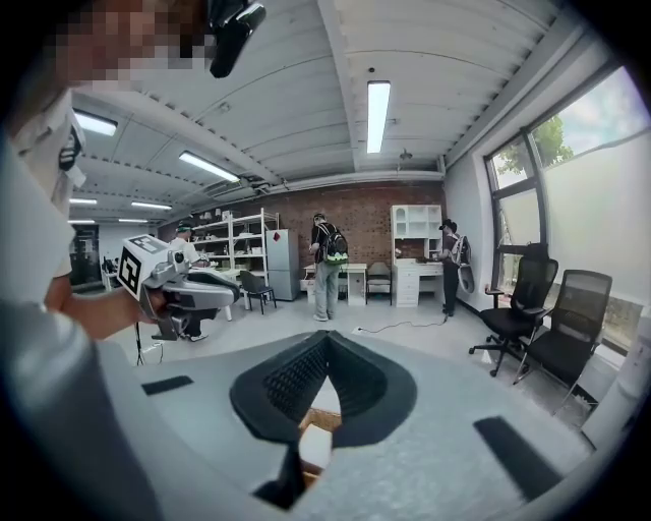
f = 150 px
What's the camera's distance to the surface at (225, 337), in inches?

roughly 71.0 in

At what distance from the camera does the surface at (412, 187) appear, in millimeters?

roughly 2993 mm

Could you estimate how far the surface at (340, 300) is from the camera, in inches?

roughly 126.6 in

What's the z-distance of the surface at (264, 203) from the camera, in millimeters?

roughly 3849 mm

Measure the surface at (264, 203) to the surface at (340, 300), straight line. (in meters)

roughly 3.153 m

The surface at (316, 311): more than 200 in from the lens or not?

no

